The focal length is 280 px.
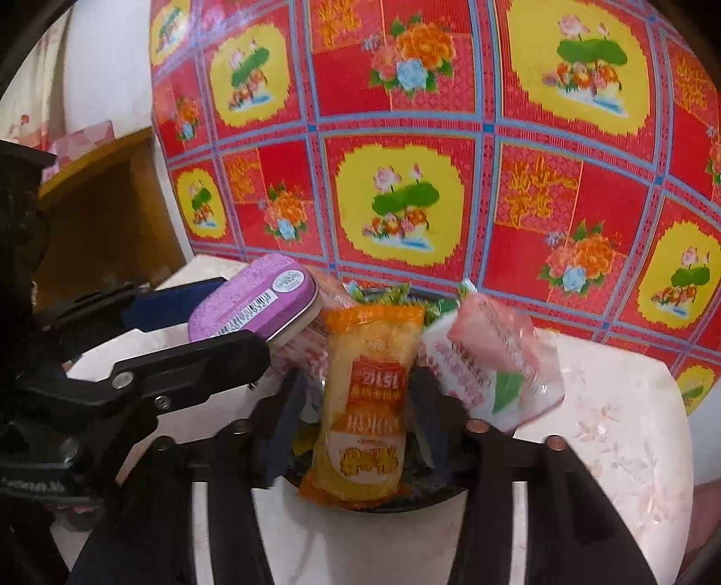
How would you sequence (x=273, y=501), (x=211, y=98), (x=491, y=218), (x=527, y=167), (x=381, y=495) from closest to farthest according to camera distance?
(x=381, y=495) → (x=273, y=501) → (x=527, y=167) → (x=491, y=218) → (x=211, y=98)

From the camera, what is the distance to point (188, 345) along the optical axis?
0.233 feet

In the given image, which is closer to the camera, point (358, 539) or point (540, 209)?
point (358, 539)

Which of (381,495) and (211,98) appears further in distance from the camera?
(211,98)

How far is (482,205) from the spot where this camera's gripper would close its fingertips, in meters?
0.16

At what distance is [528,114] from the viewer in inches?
5.16

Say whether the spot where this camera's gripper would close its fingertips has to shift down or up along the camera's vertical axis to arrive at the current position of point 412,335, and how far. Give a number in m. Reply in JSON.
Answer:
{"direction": "up", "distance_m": 0.021}

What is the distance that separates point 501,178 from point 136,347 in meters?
0.37

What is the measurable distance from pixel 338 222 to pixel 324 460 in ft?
0.70

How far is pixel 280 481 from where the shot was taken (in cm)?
12.9

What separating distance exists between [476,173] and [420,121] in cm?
5.7

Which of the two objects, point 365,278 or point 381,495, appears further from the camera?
point 365,278

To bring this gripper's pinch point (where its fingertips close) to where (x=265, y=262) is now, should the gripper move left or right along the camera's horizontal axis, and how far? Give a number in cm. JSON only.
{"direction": "left", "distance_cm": 4.2}

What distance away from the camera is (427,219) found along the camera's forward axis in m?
0.22

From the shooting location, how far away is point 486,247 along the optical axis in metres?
0.21

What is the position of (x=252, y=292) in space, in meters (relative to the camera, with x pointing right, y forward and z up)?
(-0.042, 0.101, 0.004)

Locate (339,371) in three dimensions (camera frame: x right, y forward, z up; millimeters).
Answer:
(-9, 113, -30)

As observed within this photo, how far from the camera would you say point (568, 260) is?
0.584 ft

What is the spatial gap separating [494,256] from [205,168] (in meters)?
0.35

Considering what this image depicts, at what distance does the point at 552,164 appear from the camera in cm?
14.4

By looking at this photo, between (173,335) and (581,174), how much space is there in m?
0.38

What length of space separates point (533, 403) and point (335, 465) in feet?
0.27

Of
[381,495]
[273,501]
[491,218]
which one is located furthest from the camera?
[491,218]

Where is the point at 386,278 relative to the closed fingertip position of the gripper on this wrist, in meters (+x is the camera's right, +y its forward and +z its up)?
(0.025, 0.146, 0.059)

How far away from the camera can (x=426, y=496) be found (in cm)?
10.6

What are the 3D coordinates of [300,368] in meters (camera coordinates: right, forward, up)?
(-0.025, 0.111, -0.028)

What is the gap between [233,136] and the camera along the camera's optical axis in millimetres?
242
